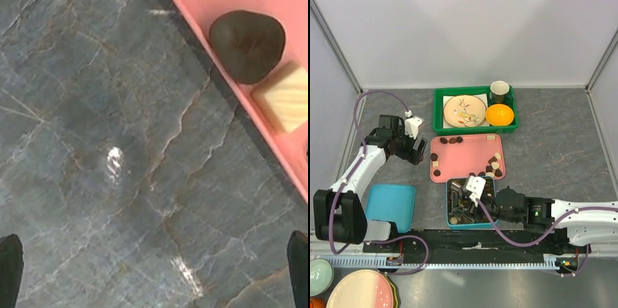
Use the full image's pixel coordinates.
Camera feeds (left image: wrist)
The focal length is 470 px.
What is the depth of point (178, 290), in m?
0.26
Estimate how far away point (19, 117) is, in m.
0.24
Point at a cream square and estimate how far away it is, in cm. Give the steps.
Pixel: (290, 97)
Edges: (272, 75), (306, 121)
Apparent span = √((306 − 272)² + (121 − 75)²) = 57 px
Real span ≈ 2.7 cm
Distance from the camera = focal length × real span / apparent span = 470 × 2.7 / 57 = 22.3 cm
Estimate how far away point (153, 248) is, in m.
0.25
